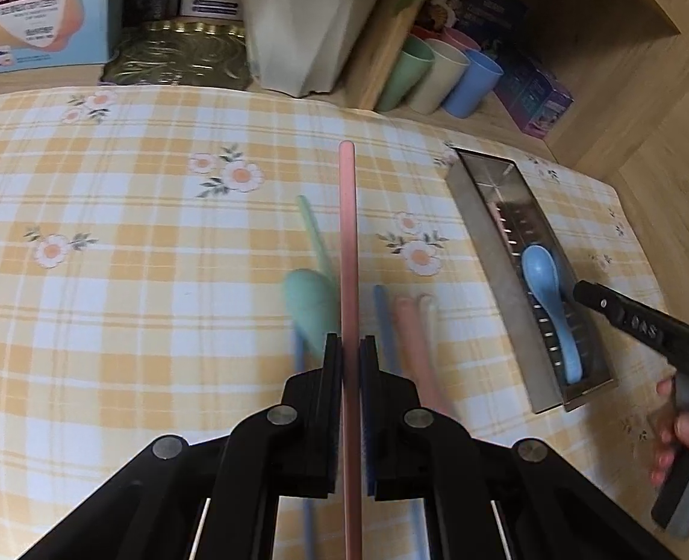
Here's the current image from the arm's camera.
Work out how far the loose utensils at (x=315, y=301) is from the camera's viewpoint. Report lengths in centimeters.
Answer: 25.2 centimeters
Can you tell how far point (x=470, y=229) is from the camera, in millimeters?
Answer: 358 millimeters
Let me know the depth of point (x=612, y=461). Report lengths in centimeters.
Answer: 27.5 centimeters
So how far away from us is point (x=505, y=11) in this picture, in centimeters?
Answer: 53.1 centimeters
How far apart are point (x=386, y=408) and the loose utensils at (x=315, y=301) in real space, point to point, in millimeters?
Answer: 169 millimeters
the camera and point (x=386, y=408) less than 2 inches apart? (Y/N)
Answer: N
